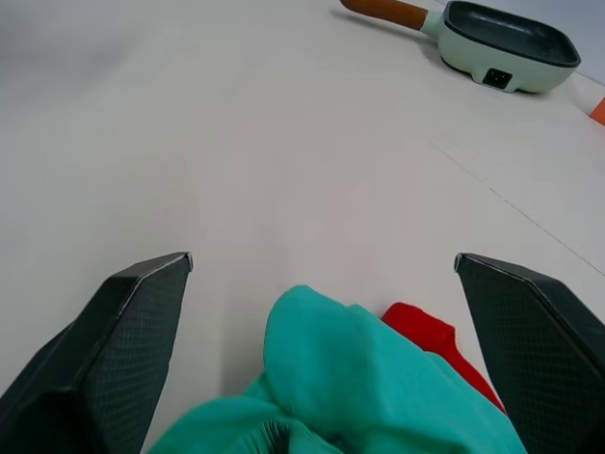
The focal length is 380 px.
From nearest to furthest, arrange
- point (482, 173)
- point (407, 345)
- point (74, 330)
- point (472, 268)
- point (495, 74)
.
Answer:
point (74, 330) < point (472, 268) < point (407, 345) < point (482, 173) < point (495, 74)

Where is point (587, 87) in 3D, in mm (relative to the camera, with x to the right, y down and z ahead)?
(379, -186, 497)

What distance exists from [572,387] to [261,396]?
10.4 cm

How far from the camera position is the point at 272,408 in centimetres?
12.7

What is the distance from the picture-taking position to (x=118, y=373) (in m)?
0.064

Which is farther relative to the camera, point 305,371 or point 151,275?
point 305,371

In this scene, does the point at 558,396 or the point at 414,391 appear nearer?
the point at 558,396

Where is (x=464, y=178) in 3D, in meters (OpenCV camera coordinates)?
(0.134, -0.040, 0.313)

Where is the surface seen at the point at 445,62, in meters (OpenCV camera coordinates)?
(0.184, -0.212, 0.483)

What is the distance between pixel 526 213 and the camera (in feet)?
0.967

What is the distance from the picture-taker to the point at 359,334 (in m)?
0.130

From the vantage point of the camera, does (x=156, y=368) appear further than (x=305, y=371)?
No

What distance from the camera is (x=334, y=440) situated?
11.8 centimetres

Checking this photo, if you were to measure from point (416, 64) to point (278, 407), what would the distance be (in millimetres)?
450

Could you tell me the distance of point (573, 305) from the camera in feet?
0.220

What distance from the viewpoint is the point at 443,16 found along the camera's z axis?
1.558 feet

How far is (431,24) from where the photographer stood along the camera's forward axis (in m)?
0.495

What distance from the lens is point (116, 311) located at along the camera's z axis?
66mm

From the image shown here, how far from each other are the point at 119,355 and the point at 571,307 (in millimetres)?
79

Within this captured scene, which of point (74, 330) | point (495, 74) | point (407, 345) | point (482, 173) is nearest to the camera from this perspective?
point (74, 330)

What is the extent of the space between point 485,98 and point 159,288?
1.492 feet

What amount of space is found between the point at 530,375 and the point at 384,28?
55.1 cm

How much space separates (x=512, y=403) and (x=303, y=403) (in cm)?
6.8
